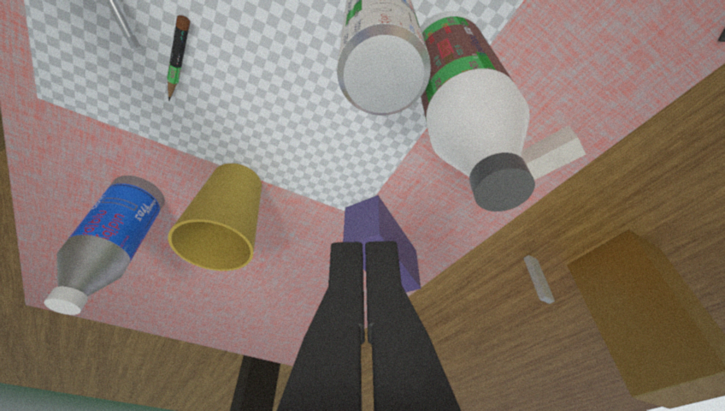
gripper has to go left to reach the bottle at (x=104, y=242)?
yep
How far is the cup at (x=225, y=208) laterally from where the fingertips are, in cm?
13.4 to the left
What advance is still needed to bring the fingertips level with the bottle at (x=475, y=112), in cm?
11.0
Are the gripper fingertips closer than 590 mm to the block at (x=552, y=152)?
yep
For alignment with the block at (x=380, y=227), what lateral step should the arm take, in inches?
1.0 to the right
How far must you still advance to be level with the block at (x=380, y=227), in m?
0.208
